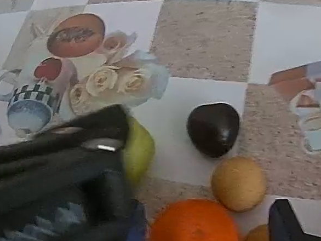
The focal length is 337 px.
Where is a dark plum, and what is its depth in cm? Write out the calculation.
Location: (214, 129)
Endpoints: (213, 103), (213, 159)
Size in the image = 159 - 103 = 56 px
True size ~ 2.8 cm
Depth = focal length * true size / size in the image = 337 * 2.8 / 56 = 16.8 cm
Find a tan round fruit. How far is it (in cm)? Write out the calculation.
Location: (238, 184)
Endpoints: (210, 185), (267, 185)
Size in the image = 267 - 210 = 57 px
True size ~ 2.6 cm
Depth = focal length * true size / size in the image = 337 * 2.6 / 57 = 15.4 cm
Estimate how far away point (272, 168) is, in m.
0.167
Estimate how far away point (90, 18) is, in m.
0.238
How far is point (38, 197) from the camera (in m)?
0.064
